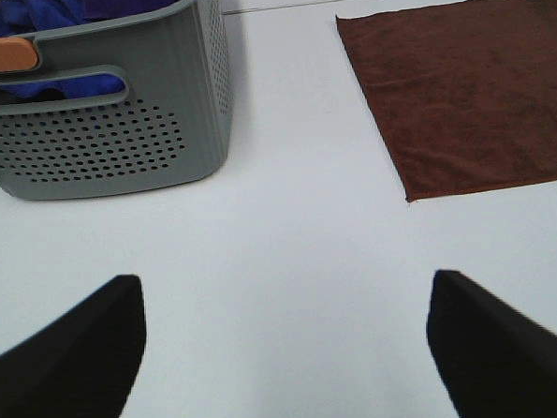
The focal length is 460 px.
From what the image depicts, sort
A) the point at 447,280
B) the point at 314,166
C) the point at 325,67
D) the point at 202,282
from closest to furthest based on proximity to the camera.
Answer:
the point at 447,280, the point at 202,282, the point at 314,166, the point at 325,67

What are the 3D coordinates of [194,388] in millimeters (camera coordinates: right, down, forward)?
(-62, 132, 353)

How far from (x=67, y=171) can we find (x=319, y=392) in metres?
0.293

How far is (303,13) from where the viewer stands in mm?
666

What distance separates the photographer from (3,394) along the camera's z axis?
69mm

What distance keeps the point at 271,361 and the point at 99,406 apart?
27.6cm

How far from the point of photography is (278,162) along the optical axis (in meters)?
0.488

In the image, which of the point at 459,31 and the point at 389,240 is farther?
the point at 459,31

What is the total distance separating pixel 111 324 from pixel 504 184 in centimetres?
43.3

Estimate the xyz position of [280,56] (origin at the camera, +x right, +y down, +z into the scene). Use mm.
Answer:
(2, -202, 604)

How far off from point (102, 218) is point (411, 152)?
31.9 centimetres

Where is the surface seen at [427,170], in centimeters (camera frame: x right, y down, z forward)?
(15.0, -3.9, 46.4)

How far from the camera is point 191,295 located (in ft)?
1.311

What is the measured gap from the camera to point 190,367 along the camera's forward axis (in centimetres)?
36.3

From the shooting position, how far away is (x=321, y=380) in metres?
0.350

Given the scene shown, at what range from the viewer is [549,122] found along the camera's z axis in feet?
1.621

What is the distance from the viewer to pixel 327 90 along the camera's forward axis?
555 mm

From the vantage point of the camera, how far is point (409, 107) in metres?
0.522

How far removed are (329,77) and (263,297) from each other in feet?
1.008

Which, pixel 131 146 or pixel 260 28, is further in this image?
pixel 260 28

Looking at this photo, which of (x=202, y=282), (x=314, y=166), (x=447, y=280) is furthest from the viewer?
(x=314, y=166)

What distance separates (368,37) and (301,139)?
211 mm

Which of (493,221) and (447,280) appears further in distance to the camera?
(493,221)
